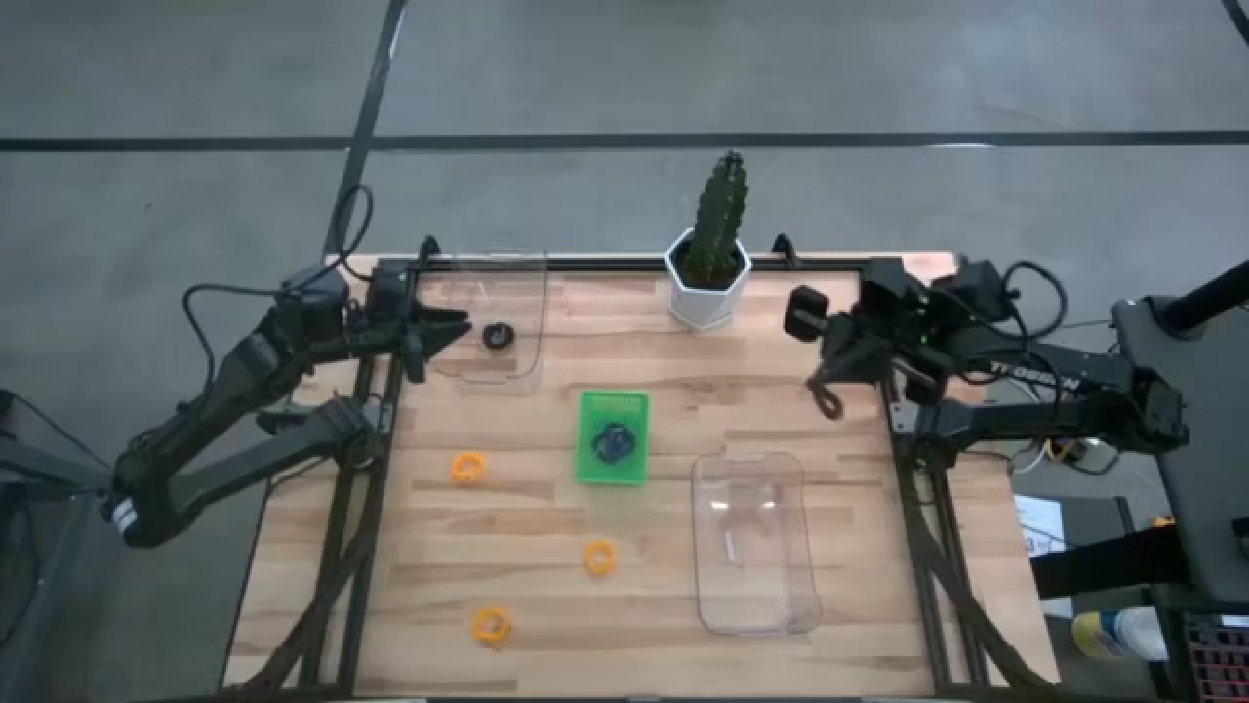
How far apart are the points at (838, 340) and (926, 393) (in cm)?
10.6
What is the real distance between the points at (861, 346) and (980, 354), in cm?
18.4
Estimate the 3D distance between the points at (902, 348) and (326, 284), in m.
0.64
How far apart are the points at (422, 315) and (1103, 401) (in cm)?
83.7
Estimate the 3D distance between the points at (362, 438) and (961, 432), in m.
0.87
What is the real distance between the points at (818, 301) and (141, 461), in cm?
77.4
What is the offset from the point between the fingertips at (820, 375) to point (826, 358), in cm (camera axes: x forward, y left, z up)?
0.9, -0.9, 1.8
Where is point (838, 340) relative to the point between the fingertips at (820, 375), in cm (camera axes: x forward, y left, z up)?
2.5, -2.6, 3.6
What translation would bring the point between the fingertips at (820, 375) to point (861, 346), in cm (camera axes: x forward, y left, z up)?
1.3, -4.6, 3.0
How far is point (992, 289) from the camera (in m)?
0.64
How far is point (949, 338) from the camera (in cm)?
69.6
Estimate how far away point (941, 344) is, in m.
0.70
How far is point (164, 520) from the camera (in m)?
0.74
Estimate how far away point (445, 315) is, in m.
0.87
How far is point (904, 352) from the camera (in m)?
0.64
